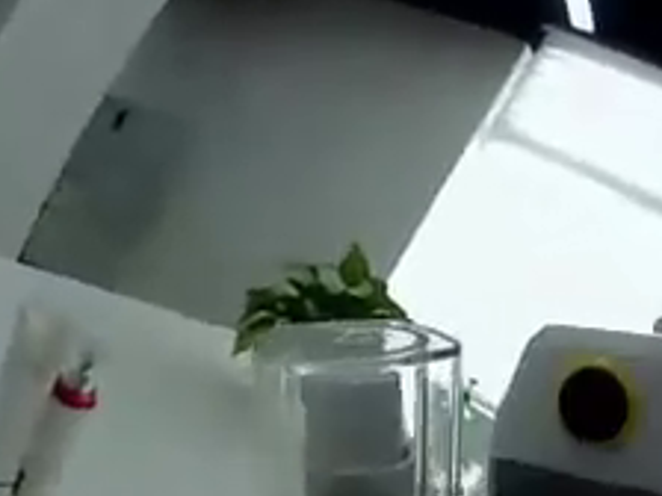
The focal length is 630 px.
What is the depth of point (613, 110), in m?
2.585
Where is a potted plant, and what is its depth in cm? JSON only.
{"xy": [317, 299], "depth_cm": 123.9}
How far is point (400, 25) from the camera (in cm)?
301.0
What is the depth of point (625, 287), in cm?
244.8
